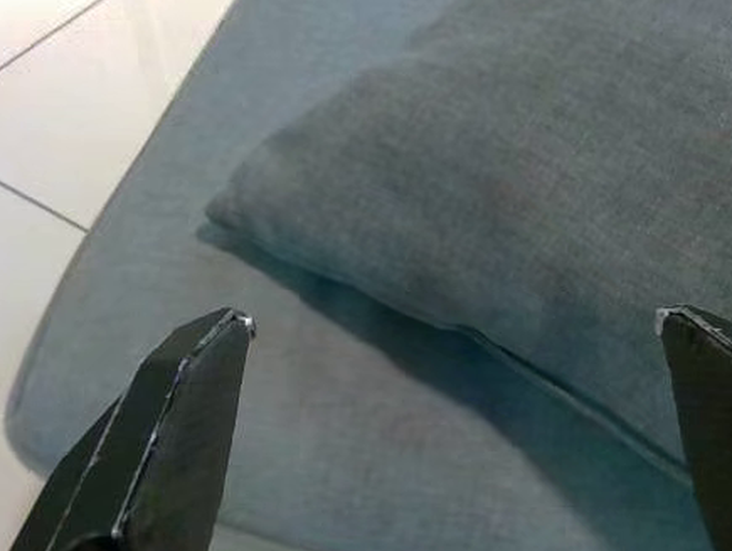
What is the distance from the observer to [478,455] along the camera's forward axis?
0.269 metres

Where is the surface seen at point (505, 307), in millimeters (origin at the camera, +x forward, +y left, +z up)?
(231, -48, -11)

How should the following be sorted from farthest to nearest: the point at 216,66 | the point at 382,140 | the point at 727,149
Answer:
the point at 216,66, the point at 382,140, the point at 727,149

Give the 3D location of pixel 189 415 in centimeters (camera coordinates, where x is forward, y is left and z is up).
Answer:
(8.8, 2.2, -1.7)

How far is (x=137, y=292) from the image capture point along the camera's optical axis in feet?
1.028

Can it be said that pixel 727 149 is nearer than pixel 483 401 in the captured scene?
Yes

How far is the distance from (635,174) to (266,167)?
0.477 feet

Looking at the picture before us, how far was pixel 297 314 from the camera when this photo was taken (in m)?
0.299

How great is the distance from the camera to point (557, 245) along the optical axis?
218mm

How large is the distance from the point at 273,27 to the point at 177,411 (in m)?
0.391

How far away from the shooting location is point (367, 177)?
0.254 m

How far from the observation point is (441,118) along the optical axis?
244 millimetres

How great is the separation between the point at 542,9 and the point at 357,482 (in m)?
0.201

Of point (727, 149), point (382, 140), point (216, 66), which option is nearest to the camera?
point (727, 149)

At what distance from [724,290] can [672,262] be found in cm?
1.7

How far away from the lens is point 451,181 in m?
0.238

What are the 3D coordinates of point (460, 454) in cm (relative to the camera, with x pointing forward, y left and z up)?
(27.0, -3.7, -7.0)

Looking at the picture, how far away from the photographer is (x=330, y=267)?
0.278 metres

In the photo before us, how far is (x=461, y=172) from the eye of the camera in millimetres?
237

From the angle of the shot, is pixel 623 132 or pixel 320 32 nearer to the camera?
pixel 623 132

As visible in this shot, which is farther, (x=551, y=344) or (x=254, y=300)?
(x=254, y=300)

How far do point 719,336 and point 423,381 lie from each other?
7.65 inches
